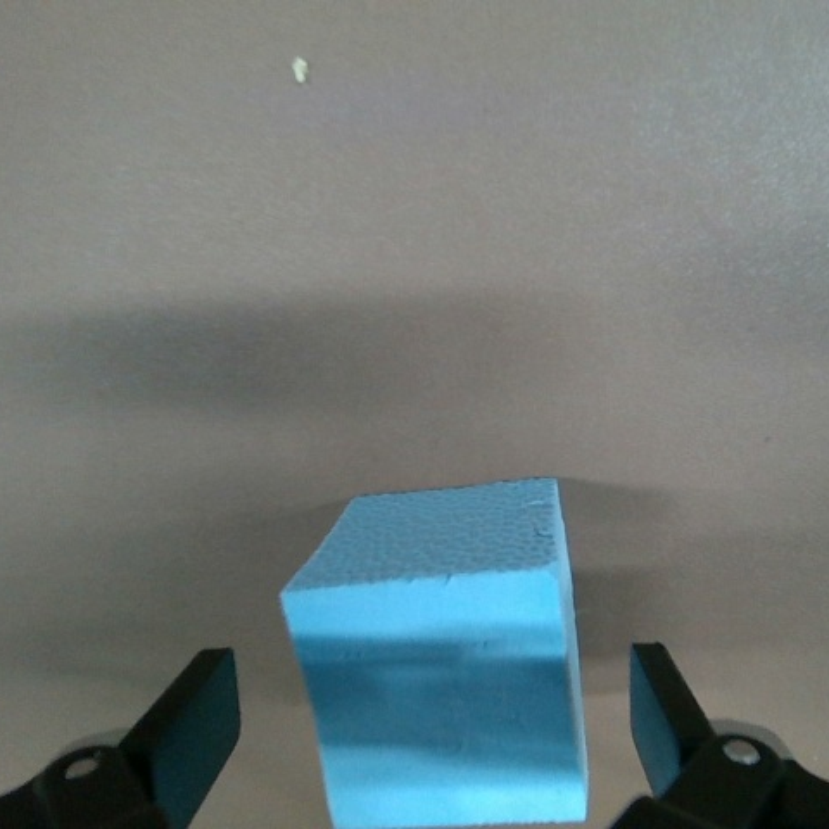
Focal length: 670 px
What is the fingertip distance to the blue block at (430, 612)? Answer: 0.039 metres
